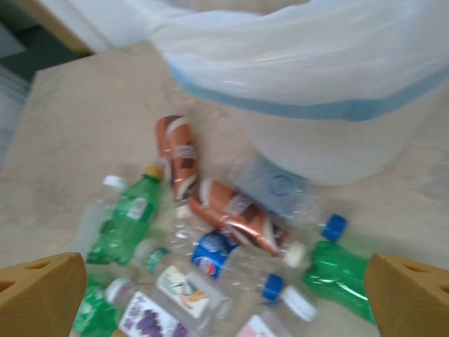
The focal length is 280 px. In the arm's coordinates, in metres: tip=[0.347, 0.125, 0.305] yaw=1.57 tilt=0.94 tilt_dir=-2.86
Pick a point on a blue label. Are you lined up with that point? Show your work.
Blue label: at (214, 248)
Where the gripper would land if lowered straight down: (304, 282)
Error right in the image ≈ -0.102 m
Error up in the image ≈ 0.039 m
Image right, in the arm's axes = (cos(yaw), sin(yaw)) = (cos(1.57), sin(1.57)) = (0.001, 1.000)
Image up, in the arm's axes = (-sin(yaw), cos(yaw)) = (-1.000, 0.001)
Move = error right · image right + error up · image up = -0.102 · (0.001, 1.000) + 0.039 · (-1.000, 0.001) = (-0.039, -0.102) m
New position = tip + move = (0.347, 0.125) + (-0.039, -0.102) = (0.308, 0.023) m
Length of the move = √((-0.039)² + (-0.102)²) = 0.109 m
Lined up (within 0.02 m)? 0.109 ≥ 0.02, so no
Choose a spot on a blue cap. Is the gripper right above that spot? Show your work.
Blue cap: at (335, 225)
Where the gripper would land if lowered straight down: (304, 282)
Error right in the image ≈ 0.041 m
Error up in the image ≈ 0.061 m
Image right, in the arm's axes = (cos(yaw), sin(yaw)) = (cos(1.57), sin(1.57)) = (0.001, 1.000)
Image up, in the arm's axes = (-sin(yaw), cos(yaw)) = (-1.000, 0.001)
Move = error right · image right + error up · image up = 0.041 · (0.001, 1.000) + 0.061 · (-1.000, 0.001) = (-0.061, 0.041) m
New position = tip + move = (0.347, 0.125) + (-0.061, 0.041) = (0.286, 0.166) m
Length of the move = √((-0.061)² + 0.041²) = 0.073 m
Lined up (within 0.02 m)? 0.073 ≥ 0.02, so no
